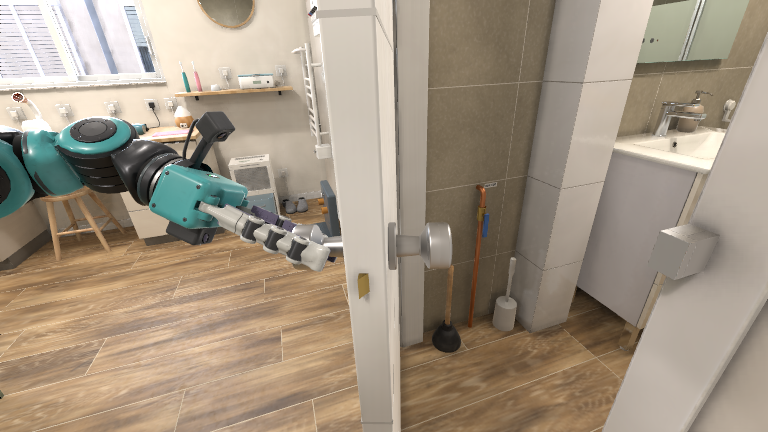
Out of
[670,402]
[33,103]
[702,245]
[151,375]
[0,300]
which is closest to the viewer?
[702,245]

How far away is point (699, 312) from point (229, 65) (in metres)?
3.00

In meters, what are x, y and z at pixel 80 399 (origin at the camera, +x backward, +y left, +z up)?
(-1.310, 1.241, -0.750)

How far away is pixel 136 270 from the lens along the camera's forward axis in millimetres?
2152

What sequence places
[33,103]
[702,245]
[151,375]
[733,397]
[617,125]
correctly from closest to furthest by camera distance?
[702,245] < [733,397] < [617,125] < [151,375] < [33,103]

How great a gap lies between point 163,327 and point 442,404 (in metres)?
1.44

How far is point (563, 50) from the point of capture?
110.4cm

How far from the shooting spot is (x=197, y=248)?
2388 mm

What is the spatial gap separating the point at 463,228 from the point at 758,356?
1.09 meters

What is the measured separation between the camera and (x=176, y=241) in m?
2.50

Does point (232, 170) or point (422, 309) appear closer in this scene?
point (422, 309)

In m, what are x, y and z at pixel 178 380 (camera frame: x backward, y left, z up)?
(-1.373, 0.881, -0.705)

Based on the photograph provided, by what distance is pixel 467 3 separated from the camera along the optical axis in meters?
1.01

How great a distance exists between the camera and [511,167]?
132.8cm

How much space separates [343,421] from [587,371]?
101.8 cm

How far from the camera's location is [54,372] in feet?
4.71

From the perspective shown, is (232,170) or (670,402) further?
(232,170)

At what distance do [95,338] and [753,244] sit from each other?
2.29 metres

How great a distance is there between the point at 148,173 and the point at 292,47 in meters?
2.73

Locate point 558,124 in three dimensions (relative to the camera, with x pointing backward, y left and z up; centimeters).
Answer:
(-117.5, -64.0, 33.6)

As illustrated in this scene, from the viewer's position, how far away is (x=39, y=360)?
1.50 metres

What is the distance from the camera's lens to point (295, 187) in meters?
3.11

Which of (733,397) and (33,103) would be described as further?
(33,103)
